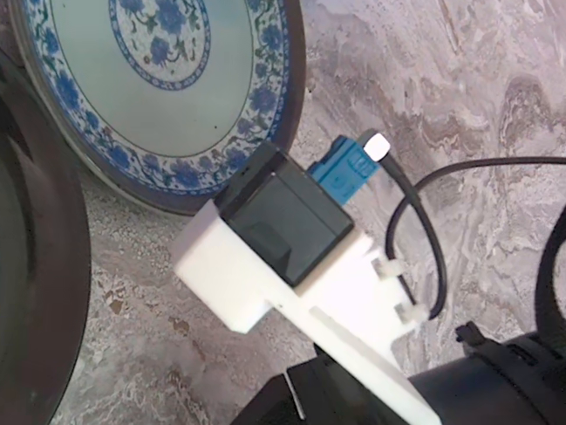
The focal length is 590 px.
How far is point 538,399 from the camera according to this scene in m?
0.193

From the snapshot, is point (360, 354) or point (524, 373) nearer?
point (360, 354)

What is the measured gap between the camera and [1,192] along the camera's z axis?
17.3 centimetres

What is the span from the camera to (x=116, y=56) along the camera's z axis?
22.0 centimetres

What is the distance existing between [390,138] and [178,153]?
176mm

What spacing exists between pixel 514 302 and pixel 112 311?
0.375 meters

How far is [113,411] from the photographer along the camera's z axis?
8.21 inches

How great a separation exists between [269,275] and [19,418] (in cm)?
8.6

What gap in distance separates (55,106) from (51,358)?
76mm

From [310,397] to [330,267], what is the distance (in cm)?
5.7

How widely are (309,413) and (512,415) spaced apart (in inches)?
2.29

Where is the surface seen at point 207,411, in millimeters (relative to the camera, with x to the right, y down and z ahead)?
(-33, 79, 245)

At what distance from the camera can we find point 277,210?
16.9cm

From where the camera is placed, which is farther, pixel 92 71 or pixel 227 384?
pixel 227 384

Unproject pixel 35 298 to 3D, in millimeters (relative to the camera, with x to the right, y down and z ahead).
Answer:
(-80, 26, 177)

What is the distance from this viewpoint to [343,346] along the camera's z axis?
0.173 metres

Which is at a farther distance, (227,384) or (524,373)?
(227,384)

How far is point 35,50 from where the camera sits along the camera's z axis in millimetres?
180

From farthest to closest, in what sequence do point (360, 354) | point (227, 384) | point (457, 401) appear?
point (227, 384)
point (457, 401)
point (360, 354)

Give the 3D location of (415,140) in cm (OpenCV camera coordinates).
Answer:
(7.8, -4.2, 40.5)

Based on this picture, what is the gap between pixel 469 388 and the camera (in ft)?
0.655

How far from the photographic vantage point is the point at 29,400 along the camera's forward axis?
0.550 ft

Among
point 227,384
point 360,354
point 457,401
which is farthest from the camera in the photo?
point 227,384
